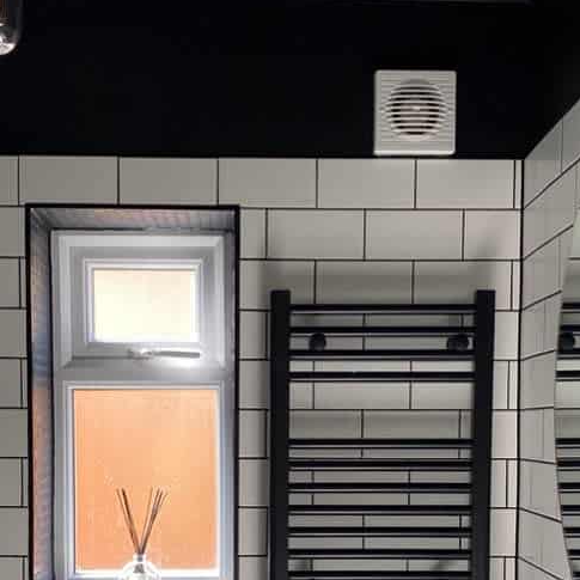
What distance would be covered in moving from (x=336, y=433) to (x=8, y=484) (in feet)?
2.46

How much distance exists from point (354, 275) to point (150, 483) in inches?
30.3

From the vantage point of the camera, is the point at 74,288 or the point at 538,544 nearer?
the point at 538,544

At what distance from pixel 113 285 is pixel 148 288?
91 millimetres

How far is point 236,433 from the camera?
2.36 meters

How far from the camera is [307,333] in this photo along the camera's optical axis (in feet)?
7.44

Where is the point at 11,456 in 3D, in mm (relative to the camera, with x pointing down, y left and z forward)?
(376, 631, 2335)

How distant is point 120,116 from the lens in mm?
2330

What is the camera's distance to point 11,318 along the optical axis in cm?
233

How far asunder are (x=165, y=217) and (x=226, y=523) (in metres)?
0.78

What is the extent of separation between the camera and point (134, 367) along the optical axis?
2.58 m

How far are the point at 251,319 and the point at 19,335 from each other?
526mm

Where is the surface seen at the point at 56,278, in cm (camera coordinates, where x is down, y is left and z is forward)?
(-3, 58, 254)

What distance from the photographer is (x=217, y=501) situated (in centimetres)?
261

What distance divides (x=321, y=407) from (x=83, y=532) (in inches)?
28.7

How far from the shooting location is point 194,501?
2613mm

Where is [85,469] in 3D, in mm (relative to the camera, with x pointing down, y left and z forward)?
(450, 514, 2595)

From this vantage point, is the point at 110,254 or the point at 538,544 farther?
the point at 110,254

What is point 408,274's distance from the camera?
236cm

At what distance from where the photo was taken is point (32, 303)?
2.36m
